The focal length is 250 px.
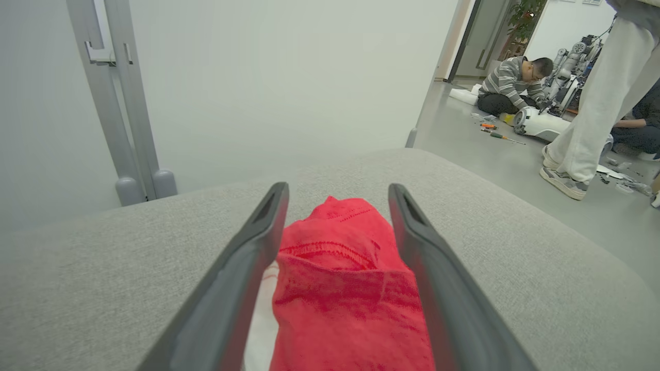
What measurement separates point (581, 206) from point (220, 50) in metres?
3.037

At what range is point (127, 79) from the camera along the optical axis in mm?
445

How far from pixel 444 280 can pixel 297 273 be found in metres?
0.073

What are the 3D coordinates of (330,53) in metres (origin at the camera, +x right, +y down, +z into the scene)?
(0.005, -0.325, 0.655)

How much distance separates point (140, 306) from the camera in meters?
0.185

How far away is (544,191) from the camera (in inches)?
93.18

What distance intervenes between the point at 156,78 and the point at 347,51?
0.462 m

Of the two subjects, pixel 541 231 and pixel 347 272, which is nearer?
pixel 347 272

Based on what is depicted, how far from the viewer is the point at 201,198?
0.307 meters

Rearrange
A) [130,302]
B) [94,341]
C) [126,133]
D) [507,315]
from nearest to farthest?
1. [94,341]
2. [130,302]
3. [507,315]
4. [126,133]

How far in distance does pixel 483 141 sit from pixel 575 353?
3.527m

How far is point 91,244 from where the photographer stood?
224 mm

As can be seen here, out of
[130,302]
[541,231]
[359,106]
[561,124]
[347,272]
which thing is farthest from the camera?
[561,124]

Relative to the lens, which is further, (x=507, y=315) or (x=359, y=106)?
(x=359, y=106)

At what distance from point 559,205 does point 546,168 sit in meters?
0.587

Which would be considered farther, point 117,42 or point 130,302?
point 117,42

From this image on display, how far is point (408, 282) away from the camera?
122mm

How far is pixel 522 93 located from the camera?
147.24 inches

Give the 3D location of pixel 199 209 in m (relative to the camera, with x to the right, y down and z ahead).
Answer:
(-0.149, 0.037, 0.289)

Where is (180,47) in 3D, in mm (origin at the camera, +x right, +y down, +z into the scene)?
(-280, -246, 466)

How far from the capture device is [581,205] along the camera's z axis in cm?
218.4

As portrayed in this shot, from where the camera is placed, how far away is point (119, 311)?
0.588 feet

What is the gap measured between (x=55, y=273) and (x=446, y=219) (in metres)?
0.422
